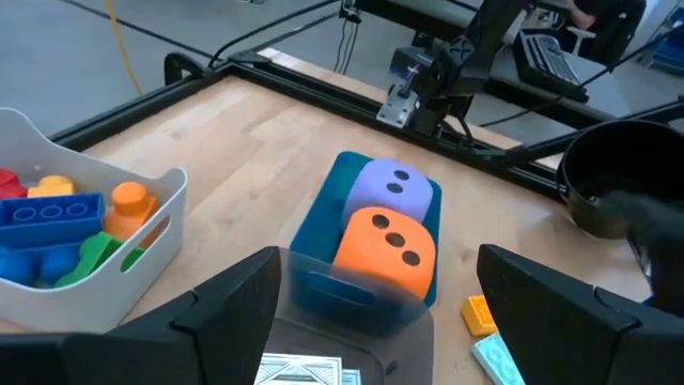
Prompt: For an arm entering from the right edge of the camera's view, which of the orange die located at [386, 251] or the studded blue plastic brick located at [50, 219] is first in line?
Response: The orange die

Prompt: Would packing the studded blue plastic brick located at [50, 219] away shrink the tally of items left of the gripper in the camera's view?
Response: Yes

